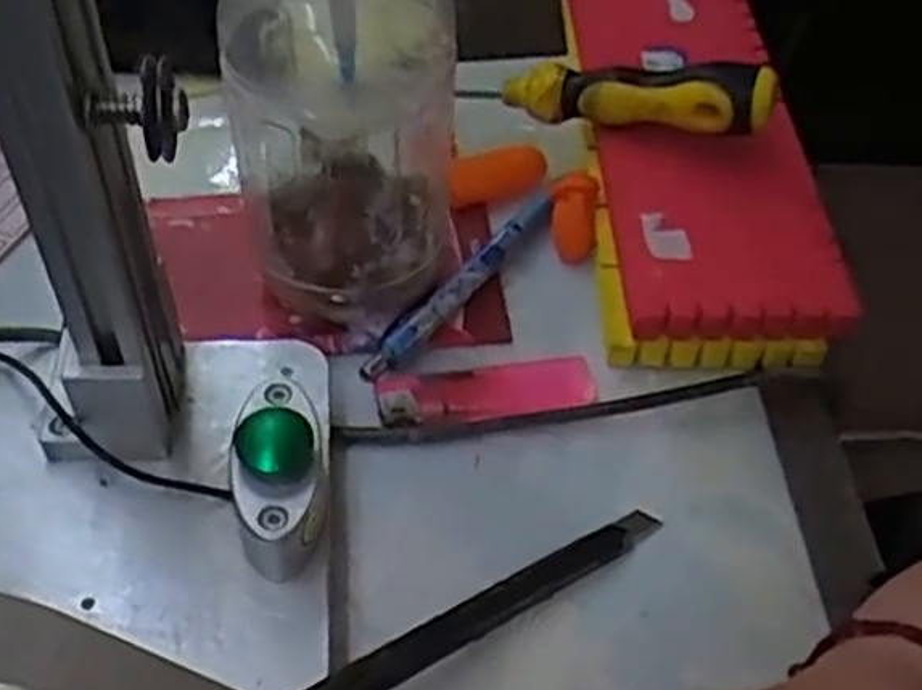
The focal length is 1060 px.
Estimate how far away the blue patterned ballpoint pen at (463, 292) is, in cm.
41.1
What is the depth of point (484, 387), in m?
0.377
